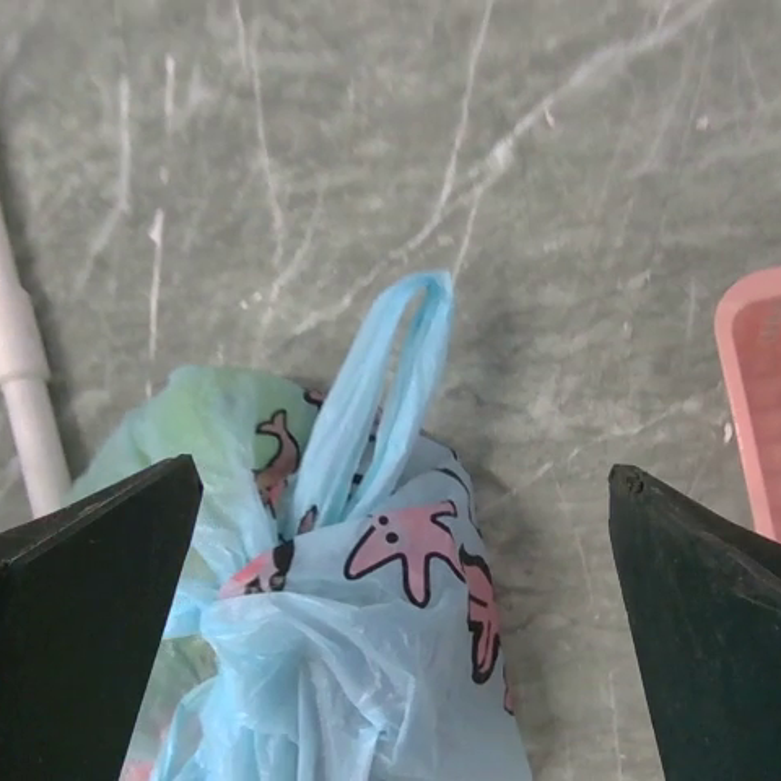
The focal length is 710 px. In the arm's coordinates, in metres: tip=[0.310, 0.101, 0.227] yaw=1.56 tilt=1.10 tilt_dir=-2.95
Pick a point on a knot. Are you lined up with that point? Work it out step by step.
Knot: at (280, 632)
Going straight down, the gripper lands at: (581, 500)
Error right in the picture ≈ -0.094 m
Error up in the picture ≈ -0.051 m
Picture right, in the arm's axes = (cos(yaw), sin(yaw)) = (cos(1.56), sin(1.56)) = (0.011, 1.000)
Picture up, in the arm's axes = (-sin(yaw), cos(yaw)) = (-1.000, 0.011)
Move = error right · picture right + error up · picture up = -0.094 · (0.011, 1.000) + (-0.051) · (-1.000, 0.011) = (0.050, -0.095) m
Target = tip + move = (0.310, 0.101) + (0.050, -0.095) = (0.360, 0.006) m
Length of the move = √(0.050² + (-0.095)²) = 0.107 m
Lined up (within 0.02 m)? 0.107 ≥ 0.02, so no
